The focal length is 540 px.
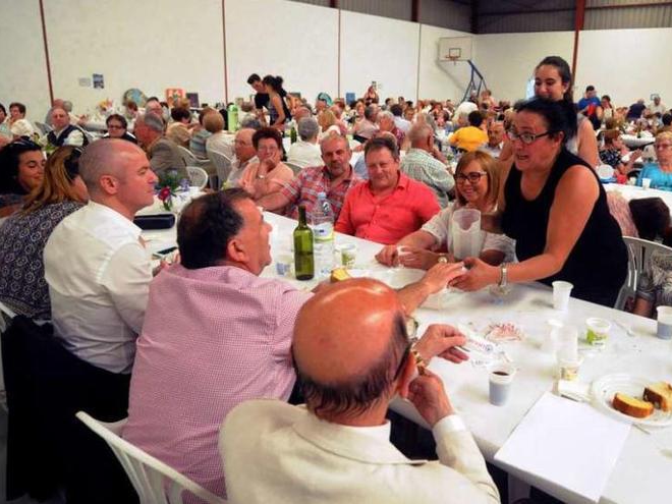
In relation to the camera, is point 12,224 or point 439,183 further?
point 439,183

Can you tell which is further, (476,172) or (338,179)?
(338,179)

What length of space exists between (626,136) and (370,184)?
8.76m

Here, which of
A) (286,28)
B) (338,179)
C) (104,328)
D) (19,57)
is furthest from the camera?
(286,28)

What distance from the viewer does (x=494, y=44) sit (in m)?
19.3

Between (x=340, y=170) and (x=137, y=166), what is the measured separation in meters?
1.70

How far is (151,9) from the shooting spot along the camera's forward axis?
11.3 meters

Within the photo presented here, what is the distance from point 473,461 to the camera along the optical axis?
1062mm

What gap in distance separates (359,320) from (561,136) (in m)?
1.46

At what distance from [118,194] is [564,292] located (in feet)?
5.74

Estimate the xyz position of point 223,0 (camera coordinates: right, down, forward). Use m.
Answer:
(-2.54, -5.70, 12.34)

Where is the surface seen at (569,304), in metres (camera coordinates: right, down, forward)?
(0.87, 0.20, 2.00)

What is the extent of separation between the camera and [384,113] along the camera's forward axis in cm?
872

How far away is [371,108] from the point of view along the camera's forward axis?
882 cm

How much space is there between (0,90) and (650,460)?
1147cm

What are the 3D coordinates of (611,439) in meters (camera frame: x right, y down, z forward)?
(0.65, 0.44, 1.26)

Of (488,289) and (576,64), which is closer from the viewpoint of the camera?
(488,289)

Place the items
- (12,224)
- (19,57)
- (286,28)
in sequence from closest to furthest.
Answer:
(12,224), (19,57), (286,28)

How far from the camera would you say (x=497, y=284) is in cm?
205

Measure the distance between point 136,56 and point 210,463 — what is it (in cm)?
1169

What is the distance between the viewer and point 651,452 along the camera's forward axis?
122 cm

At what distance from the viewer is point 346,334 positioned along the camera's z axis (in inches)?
34.0

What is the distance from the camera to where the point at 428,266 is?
239cm
